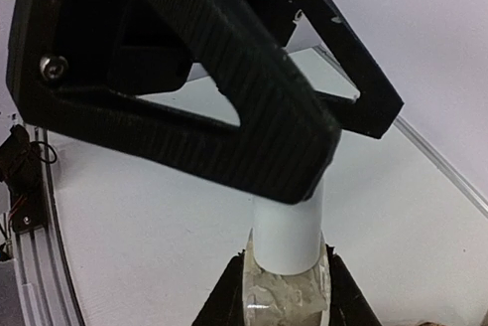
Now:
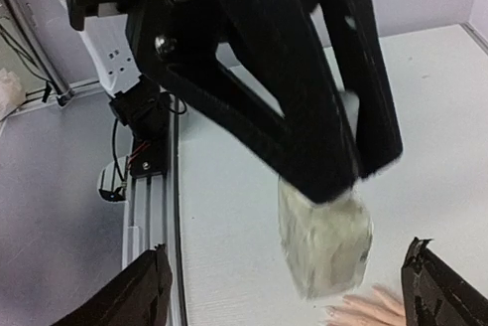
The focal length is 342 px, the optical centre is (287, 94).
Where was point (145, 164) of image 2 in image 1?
[25, 219]
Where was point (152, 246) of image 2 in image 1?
[49, 301]
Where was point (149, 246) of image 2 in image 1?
[46, 302]
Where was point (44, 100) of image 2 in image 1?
out of view
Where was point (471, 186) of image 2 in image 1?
[339, 198]
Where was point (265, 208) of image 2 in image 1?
[148, 247]
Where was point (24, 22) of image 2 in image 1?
out of view
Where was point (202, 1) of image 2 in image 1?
moved
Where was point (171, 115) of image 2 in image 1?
[42, 165]
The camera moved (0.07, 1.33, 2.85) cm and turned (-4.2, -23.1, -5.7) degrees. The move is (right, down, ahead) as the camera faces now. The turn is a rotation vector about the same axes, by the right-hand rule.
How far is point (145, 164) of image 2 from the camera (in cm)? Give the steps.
In image 1: (25, 219)
Lens distortion: too large to triangulate
Estimated depth ≈ 55.4 cm
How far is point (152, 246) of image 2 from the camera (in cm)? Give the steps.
In image 1: (49, 301)
Lens distortion: too large to triangulate
Estimated depth ≈ 45.7 cm
